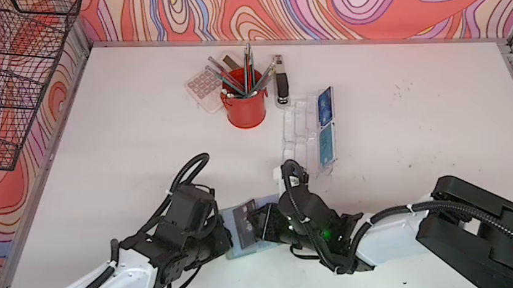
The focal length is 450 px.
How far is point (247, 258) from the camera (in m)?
0.863
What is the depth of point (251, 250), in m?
0.869
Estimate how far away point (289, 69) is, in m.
1.204
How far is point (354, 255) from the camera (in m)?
0.660
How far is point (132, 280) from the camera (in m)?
0.564
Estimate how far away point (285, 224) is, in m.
0.794
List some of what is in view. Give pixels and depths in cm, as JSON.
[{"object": "red pen cup", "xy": [244, 93], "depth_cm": 104.2}, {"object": "pink calculator", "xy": [206, 85], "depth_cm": 112.4}]
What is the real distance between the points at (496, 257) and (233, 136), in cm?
67.6
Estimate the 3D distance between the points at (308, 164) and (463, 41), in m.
0.654
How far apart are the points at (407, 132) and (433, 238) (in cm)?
56.7
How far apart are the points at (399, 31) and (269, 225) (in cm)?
71.7
